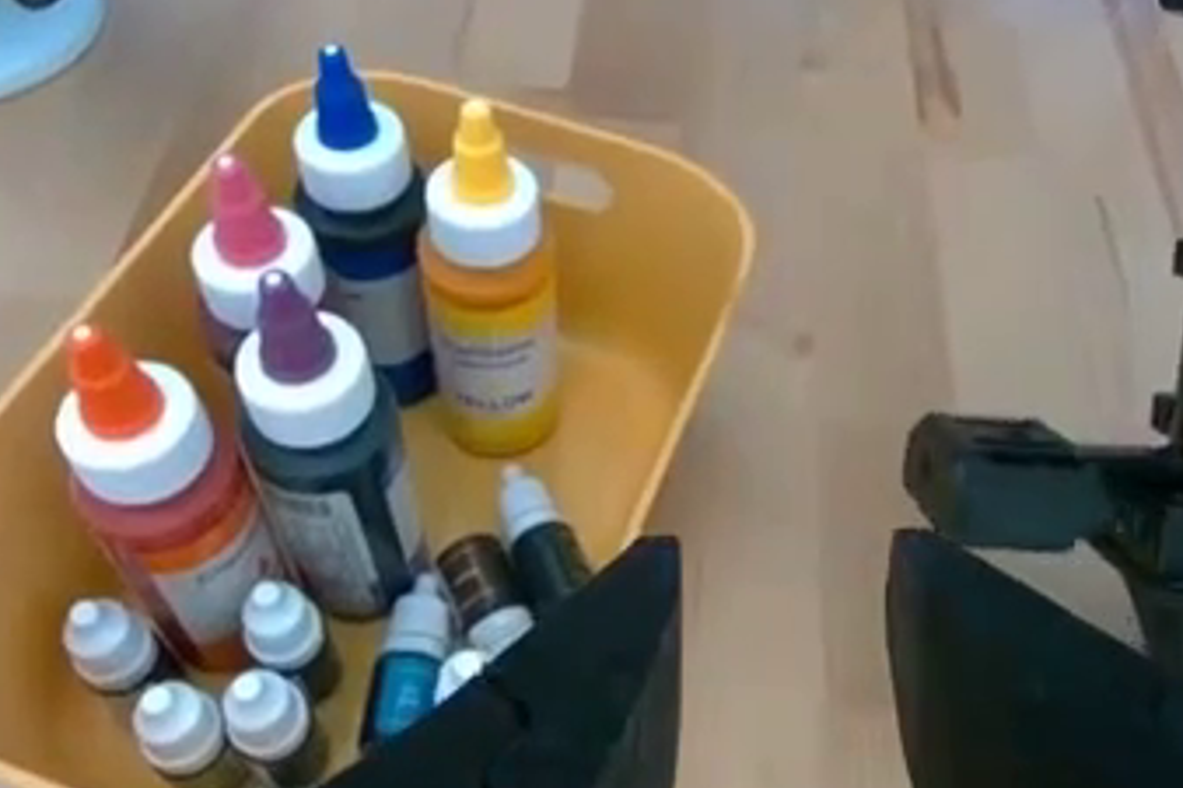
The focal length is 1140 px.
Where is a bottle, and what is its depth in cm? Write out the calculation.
Pixel: (484, 253)
Endpoints: (425, 279), (554, 274)
Apparent span = √((554 − 425)² + (279 − 274)²) = 129 px
Actual span ≈ 3.3 cm
Distance = focal length × actual span ÷ apparent span = 1140 × 3.3 ÷ 129 = 29.2 cm
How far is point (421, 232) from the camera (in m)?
0.288
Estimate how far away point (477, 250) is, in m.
0.276
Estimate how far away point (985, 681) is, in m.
0.083
